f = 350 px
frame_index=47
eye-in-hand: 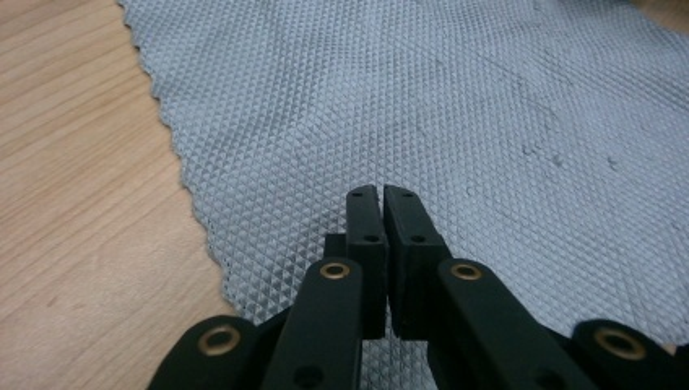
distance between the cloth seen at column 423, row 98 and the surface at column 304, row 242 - 0.076 m
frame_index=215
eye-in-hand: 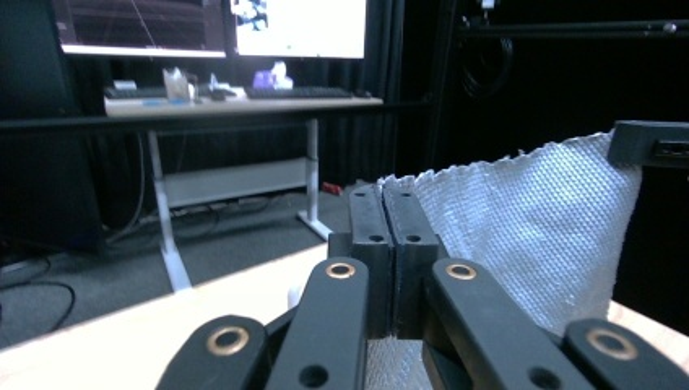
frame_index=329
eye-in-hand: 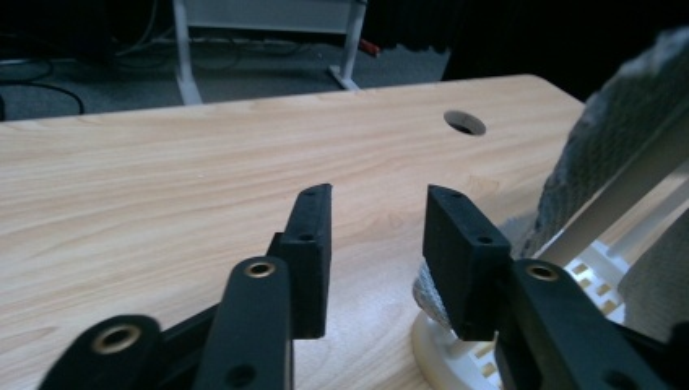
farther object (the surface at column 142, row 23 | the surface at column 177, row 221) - the surface at column 142, row 23
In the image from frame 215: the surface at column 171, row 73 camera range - 1.126 m
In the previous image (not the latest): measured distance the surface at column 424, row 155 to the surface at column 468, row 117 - 0.232 m
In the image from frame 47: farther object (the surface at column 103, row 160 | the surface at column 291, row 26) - the surface at column 291, row 26
